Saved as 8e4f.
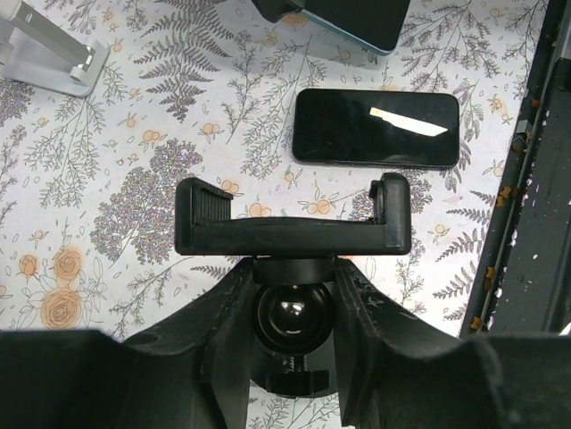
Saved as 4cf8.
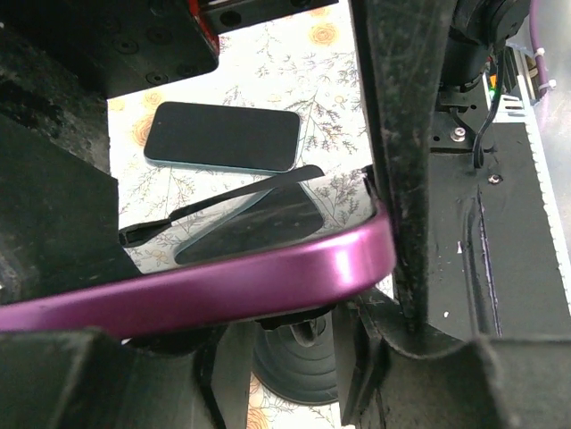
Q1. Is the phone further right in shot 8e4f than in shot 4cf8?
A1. yes

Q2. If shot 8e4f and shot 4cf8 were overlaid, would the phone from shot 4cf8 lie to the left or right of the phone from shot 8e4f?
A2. left

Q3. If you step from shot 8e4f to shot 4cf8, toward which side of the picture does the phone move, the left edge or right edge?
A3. left edge

